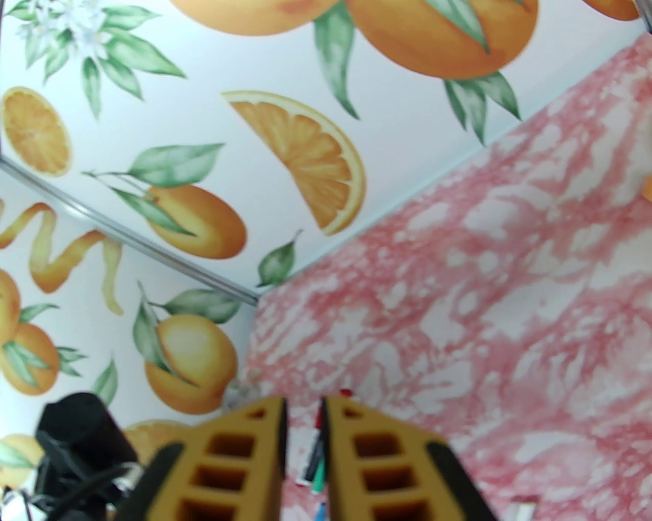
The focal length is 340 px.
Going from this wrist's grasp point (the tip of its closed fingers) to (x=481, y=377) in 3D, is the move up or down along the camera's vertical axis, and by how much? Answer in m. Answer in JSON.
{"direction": "down", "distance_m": 0.093}

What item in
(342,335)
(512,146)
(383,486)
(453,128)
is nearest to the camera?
(383,486)

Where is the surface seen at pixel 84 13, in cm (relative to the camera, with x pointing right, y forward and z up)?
(-36.6, 35.1, 38.3)

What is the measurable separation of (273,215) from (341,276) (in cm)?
19.1

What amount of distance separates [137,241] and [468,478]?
94.4 cm

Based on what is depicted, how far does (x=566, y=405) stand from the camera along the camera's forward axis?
205 mm

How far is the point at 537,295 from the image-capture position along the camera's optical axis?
0.957 feet

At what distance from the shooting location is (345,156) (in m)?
0.554

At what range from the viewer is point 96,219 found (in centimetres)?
79.2

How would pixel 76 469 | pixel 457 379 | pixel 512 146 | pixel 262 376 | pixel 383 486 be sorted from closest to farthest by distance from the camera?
pixel 383 486, pixel 76 469, pixel 457 379, pixel 512 146, pixel 262 376

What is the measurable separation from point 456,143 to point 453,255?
0.189 meters

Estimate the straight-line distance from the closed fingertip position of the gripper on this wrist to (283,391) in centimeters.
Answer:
57.9

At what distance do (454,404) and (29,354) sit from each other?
871mm

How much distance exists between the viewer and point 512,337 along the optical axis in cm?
29.8

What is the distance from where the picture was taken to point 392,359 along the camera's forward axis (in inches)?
17.05

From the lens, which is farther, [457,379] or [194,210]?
[194,210]

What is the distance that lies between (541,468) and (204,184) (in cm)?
70.9

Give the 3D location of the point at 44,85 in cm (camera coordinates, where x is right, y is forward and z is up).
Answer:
(-54.3, 46.6, 33.3)

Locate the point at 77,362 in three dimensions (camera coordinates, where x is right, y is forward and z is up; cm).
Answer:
(-55.7, 64.2, -28.4)

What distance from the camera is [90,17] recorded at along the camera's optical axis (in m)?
0.358

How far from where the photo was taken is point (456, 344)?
0.358 m

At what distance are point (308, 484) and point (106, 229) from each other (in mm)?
788

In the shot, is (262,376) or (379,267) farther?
(262,376)

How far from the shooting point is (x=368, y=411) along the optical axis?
77 mm

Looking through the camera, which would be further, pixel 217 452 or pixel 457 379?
pixel 457 379

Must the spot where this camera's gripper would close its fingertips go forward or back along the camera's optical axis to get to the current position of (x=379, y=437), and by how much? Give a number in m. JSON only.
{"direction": "back", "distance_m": 0.021}

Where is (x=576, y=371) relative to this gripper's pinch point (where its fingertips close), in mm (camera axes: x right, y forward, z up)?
(245, 122, -67)
